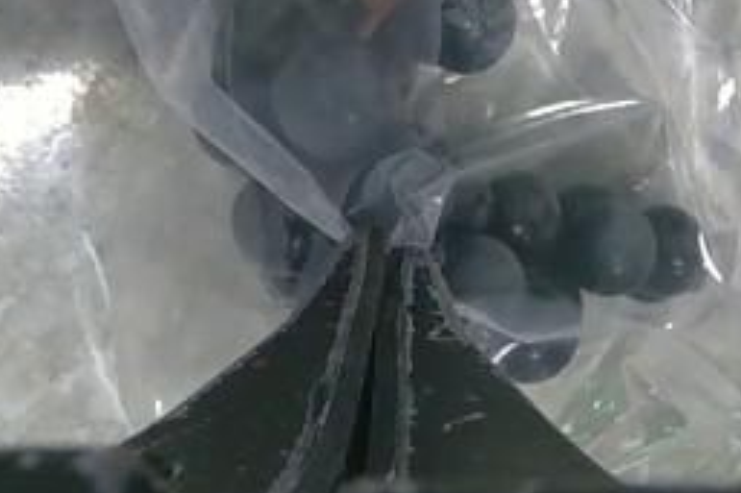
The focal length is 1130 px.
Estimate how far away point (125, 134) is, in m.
0.206
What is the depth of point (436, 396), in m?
0.092
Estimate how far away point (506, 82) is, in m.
0.227
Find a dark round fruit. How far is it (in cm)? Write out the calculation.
Position in the image: (676, 275)
Edges: (667, 298), (679, 209)
Size in pixels = sqrt((679 - 667)^2 + (298 - 209)^2) = 90 px
Actual size: about 2.0 cm
Distance from the camera = focal length * actual size / size in pixels = 1130 * 2.0 / 90 = 25.1 cm
